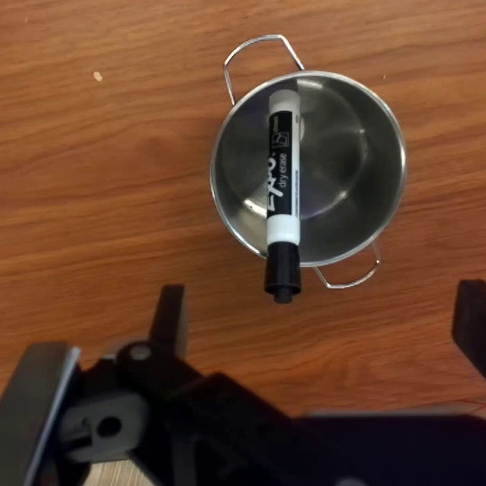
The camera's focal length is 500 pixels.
Width-wise, the black cap comes in at 0.6 inches.
Checking the black cap against the grey metal cup, the farther from the camera turns out to be the grey metal cup.
The span of the black cap along its longest direction is 1.1 inches.
